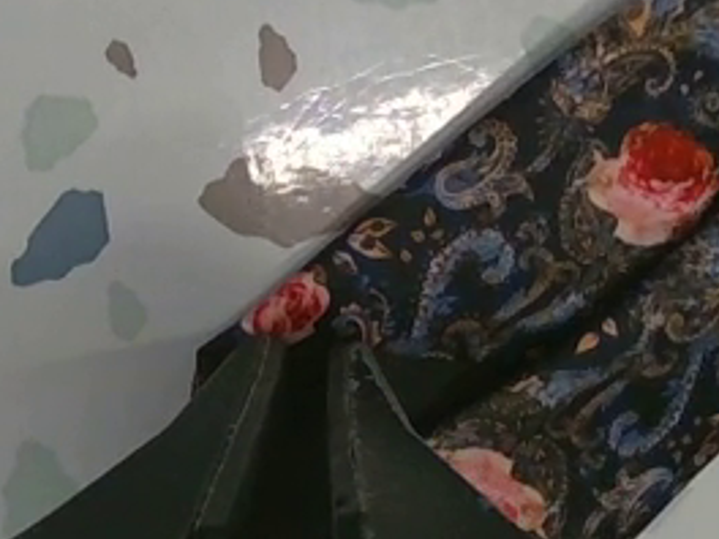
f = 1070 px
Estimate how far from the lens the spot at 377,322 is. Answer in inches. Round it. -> Somewhere near 6 in.
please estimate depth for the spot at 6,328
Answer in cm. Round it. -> Maybe 14 cm.
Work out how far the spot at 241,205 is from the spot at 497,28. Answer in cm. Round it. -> About 4 cm.
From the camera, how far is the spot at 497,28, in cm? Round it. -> 15 cm, roughly.
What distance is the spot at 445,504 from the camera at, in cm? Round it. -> Depth: 9 cm.
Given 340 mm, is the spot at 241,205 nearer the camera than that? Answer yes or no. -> yes
